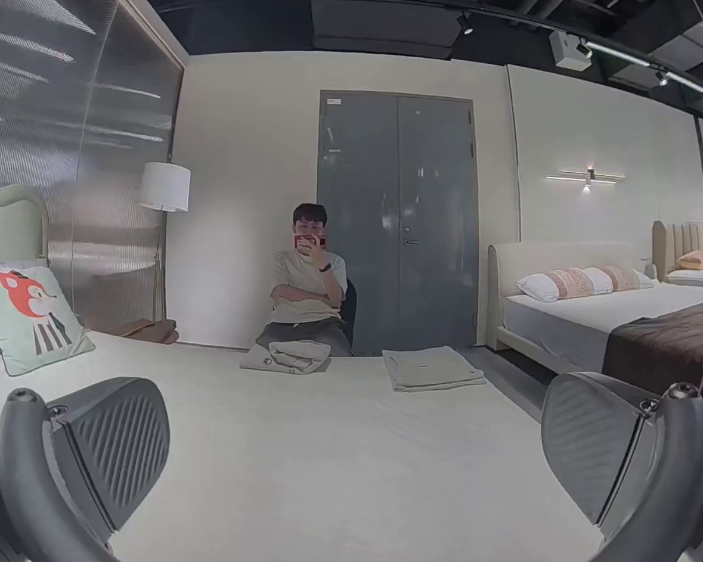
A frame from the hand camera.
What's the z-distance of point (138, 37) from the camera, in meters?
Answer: Approximately 1.778 m
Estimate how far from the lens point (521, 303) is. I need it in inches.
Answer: Approximately 96.6 in
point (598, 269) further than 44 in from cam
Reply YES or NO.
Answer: YES
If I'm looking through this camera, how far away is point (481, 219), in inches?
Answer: Approximately 114.0 in
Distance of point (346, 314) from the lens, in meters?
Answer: Approximately 1.904 m
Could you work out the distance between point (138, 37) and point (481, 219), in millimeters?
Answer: Approximately 3308 mm
